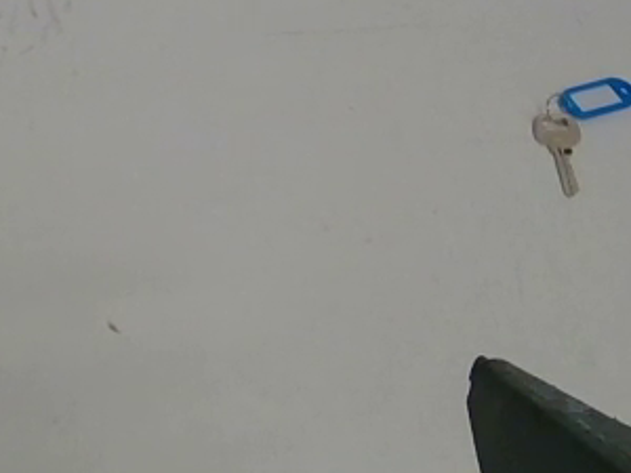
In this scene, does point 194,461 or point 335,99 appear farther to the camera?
point 335,99

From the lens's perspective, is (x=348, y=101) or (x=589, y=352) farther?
(x=348, y=101)

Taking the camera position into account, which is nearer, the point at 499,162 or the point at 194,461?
the point at 194,461

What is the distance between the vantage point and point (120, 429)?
0.352 metres

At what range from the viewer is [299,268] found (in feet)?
1.332

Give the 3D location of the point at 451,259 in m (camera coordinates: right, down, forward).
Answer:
(0.067, 0.012, 0.423)

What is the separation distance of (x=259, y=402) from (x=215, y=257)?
7.6 cm

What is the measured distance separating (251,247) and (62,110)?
0.418 ft

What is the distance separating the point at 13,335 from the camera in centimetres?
36.5

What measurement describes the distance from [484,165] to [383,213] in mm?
67

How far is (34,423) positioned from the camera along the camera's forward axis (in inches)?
13.67

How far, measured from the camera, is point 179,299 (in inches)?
15.27

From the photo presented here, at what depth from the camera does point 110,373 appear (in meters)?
0.364

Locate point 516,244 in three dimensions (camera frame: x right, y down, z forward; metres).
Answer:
(0.101, 0.005, 0.433)

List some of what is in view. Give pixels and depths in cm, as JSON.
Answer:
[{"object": "white table", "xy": [78, 78], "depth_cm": 44.2}]

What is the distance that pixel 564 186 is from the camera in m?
0.455

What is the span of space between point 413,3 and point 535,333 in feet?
0.706

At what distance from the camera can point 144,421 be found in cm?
35.6
